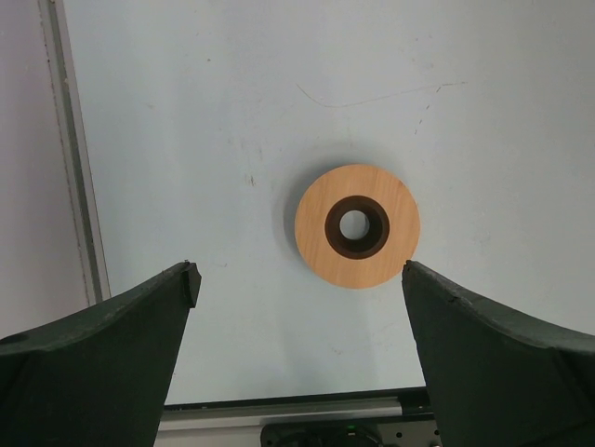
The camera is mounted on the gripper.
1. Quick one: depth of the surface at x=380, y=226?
0.350 m.
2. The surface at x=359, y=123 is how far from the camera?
0.362 m.
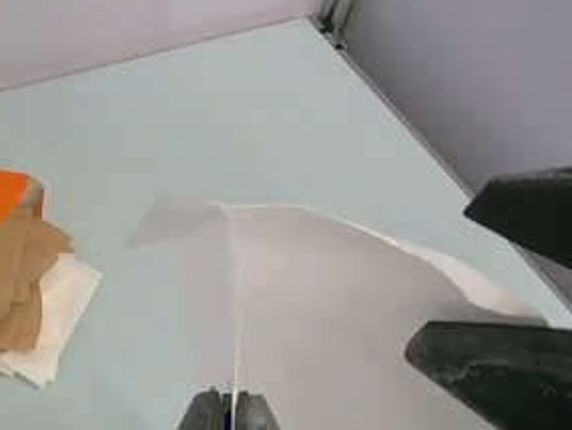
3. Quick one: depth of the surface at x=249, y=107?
0.844 m.
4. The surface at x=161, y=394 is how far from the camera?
0.601 m.
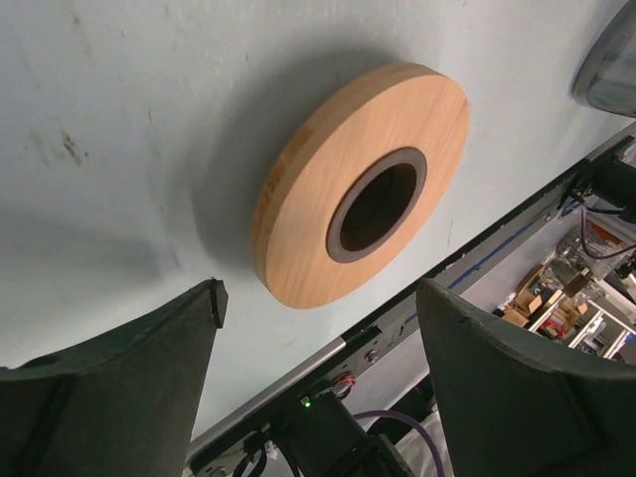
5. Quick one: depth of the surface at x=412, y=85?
0.135 m.
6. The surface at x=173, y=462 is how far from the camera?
0.102 m.
